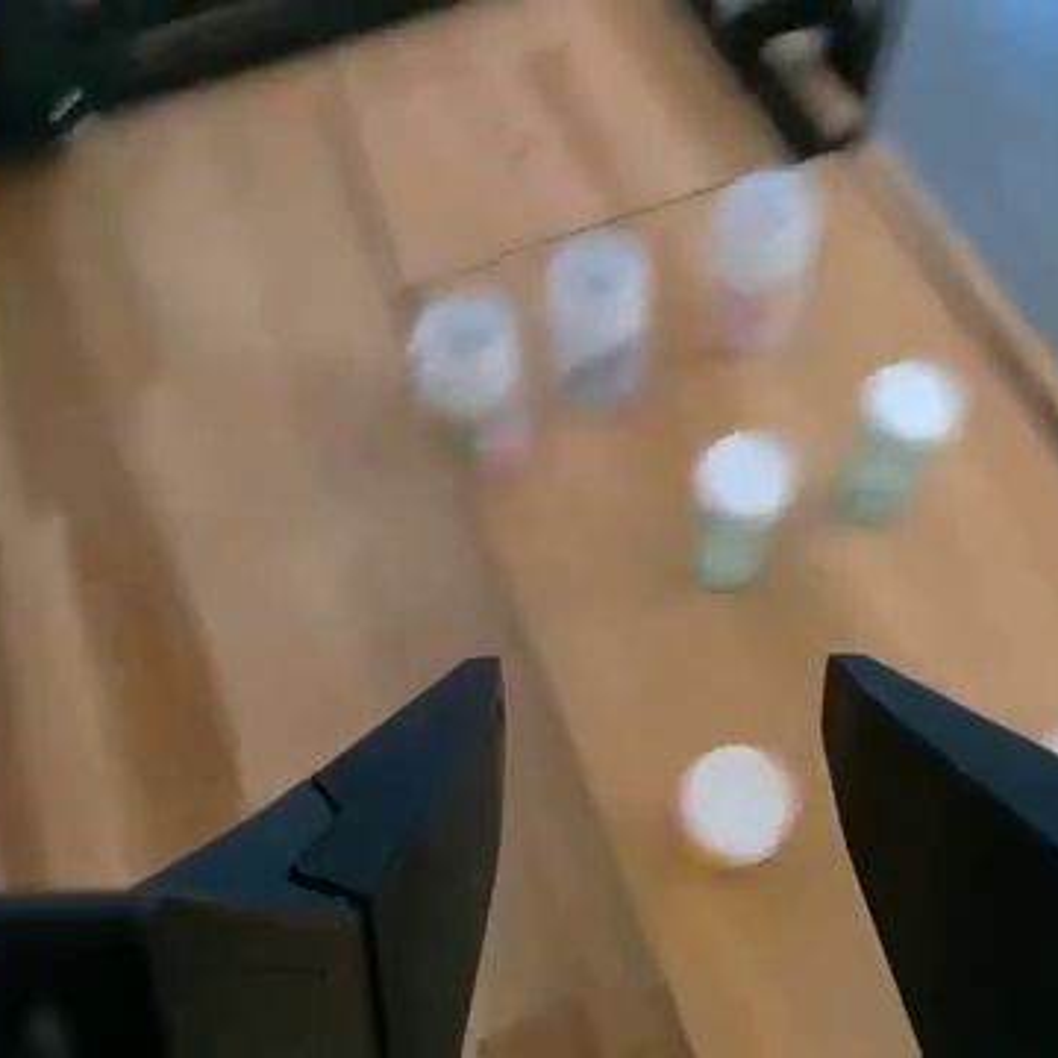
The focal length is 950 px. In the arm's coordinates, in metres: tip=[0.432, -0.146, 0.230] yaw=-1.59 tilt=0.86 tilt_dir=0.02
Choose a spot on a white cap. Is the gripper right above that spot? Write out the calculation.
White cap: pixel (736, 783)
Spot straight below the gripper: (652, 907)
Error right in the picture ~ 0.020 m
Error up in the picture ~ 0.021 m
Picture right, in the arm's axes = (cos(yaw), sin(yaw)) = (cos(-1.59), sin(-1.59)) = (-0.019, -1.000)
Picture up, in the arm's axes = (-sin(yaw), cos(yaw)) = (1.000, -0.019)
Move = error right * picture right + error up * picture up = 0.020 * (-0.019, -1.000) + 0.021 * (1.000, -0.019) = (0.021, -0.020) m
New position = tip + move = (0.432, -0.146) + (0.021, -0.020) = (0.453, -0.166) m
Length of the move = sqrt(0.021**2 + (-0.020)**2) = 0.029 m
Lined up (within 0.02 m)? 0.029 >= 0.02, so no
